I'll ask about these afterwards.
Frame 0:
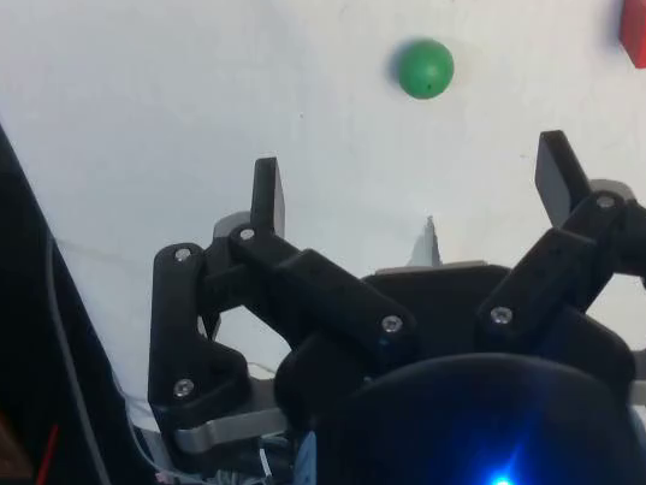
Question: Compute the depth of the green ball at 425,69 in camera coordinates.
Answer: 21.8 inches

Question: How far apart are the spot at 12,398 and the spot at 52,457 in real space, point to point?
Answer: 4.9 inches

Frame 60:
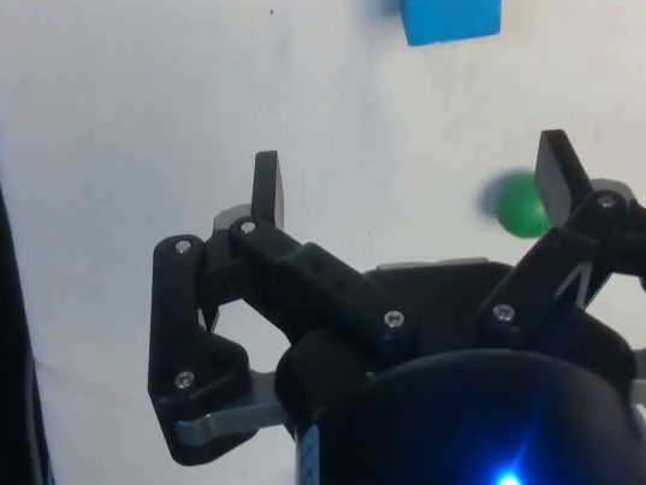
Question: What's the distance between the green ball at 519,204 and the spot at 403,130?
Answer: 3.6 inches

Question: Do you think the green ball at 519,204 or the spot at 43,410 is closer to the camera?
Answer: the green ball at 519,204

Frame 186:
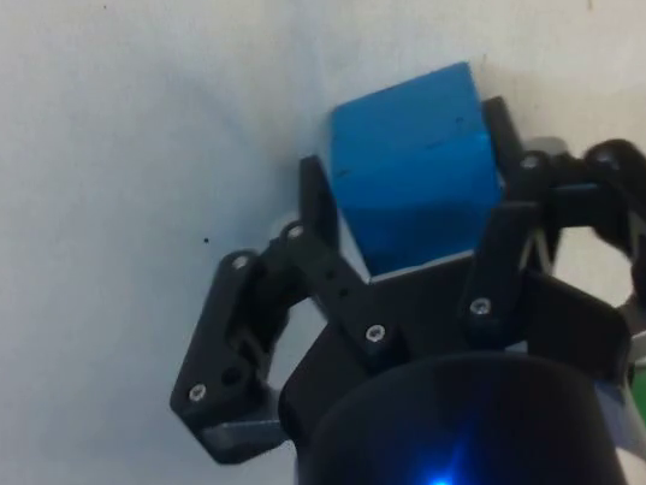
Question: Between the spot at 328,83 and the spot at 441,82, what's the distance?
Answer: 1.6 inches

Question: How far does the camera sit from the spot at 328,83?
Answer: 10.3 inches

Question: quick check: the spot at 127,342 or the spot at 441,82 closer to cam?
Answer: the spot at 441,82

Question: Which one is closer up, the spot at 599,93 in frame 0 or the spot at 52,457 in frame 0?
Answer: the spot at 599,93 in frame 0

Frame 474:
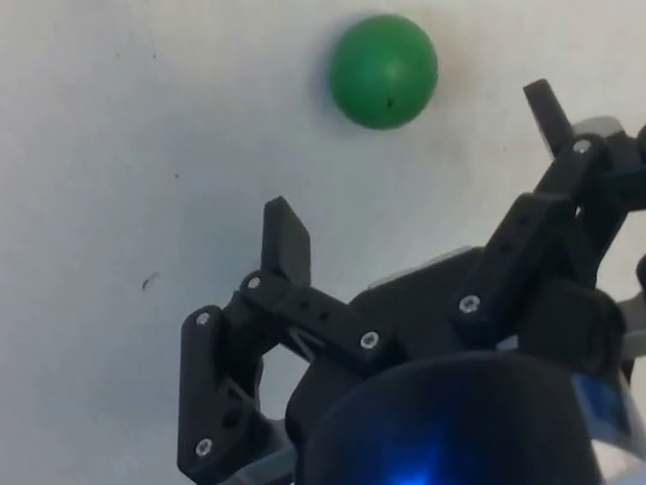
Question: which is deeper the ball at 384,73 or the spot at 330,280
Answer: the spot at 330,280

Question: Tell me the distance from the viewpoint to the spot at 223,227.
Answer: 14.7 inches

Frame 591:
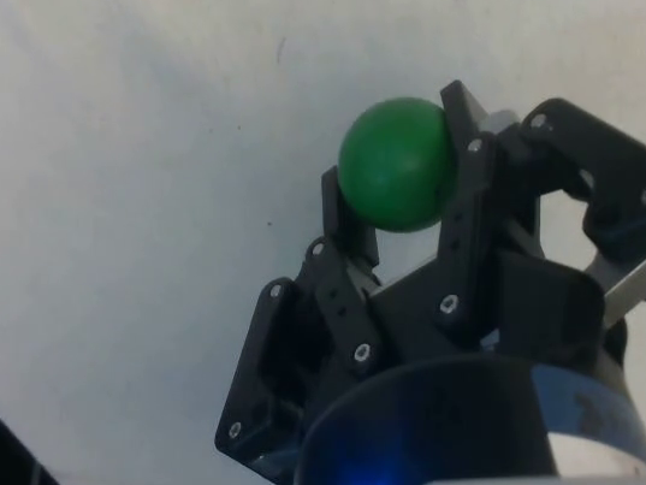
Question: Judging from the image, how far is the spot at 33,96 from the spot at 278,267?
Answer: 6.1 inches

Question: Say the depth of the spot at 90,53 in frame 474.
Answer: 12.4 inches

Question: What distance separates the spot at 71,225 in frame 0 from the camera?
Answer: 28.4 inches

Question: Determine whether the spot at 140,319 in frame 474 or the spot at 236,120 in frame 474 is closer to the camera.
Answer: the spot at 236,120 in frame 474

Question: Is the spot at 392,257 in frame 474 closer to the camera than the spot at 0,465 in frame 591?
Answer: yes

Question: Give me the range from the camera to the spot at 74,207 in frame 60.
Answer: 20.7 inches

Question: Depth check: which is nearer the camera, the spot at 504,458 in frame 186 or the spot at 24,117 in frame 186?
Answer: the spot at 504,458 in frame 186

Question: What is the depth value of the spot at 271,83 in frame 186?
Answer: 10.3 inches

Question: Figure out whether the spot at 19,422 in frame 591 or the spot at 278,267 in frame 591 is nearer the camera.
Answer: the spot at 278,267 in frame 591

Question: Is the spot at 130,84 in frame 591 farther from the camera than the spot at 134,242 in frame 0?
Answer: no

